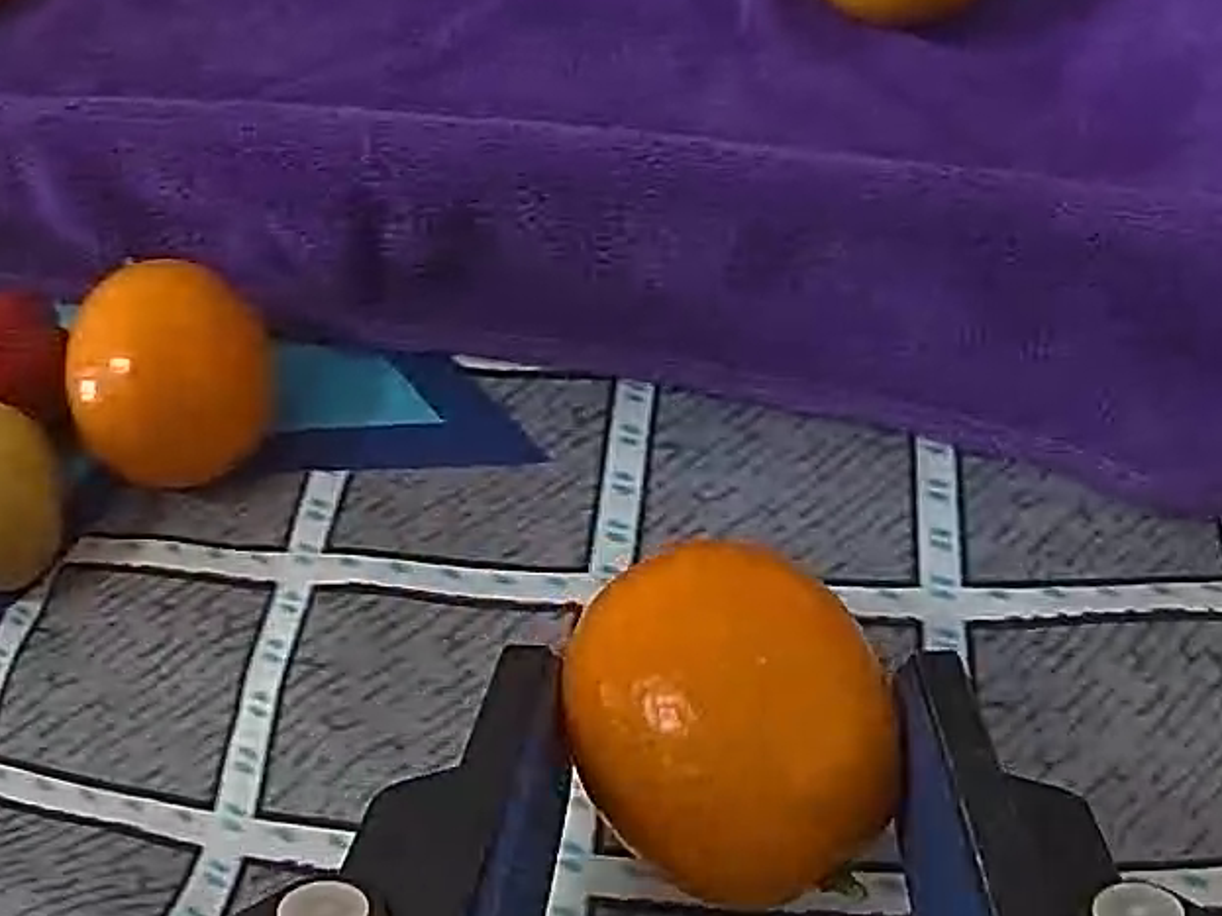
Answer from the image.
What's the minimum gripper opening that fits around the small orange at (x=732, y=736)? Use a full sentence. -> The width across the small orange at (x=732, y=736) works out to 28 mm.
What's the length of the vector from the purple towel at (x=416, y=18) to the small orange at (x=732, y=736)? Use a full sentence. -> Measured point to point, the purple towel at (x=416, y=18) and the small orange at (x=732, y=736) are 183 mm apart.
